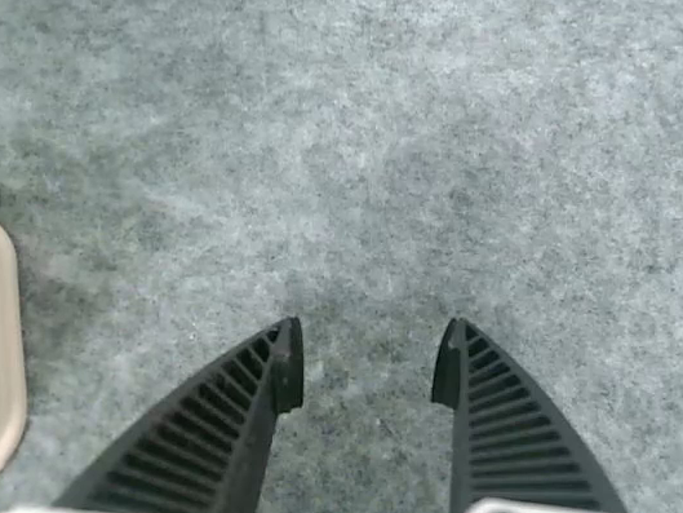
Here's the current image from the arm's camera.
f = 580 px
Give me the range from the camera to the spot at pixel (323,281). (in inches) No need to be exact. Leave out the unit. 6
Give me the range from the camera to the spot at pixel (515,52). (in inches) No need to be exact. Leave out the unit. 8
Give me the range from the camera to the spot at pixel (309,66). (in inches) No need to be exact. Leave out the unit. 7
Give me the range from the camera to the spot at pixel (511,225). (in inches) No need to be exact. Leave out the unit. 7
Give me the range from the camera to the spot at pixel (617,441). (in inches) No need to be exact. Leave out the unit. 6
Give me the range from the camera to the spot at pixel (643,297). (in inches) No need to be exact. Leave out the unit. 7
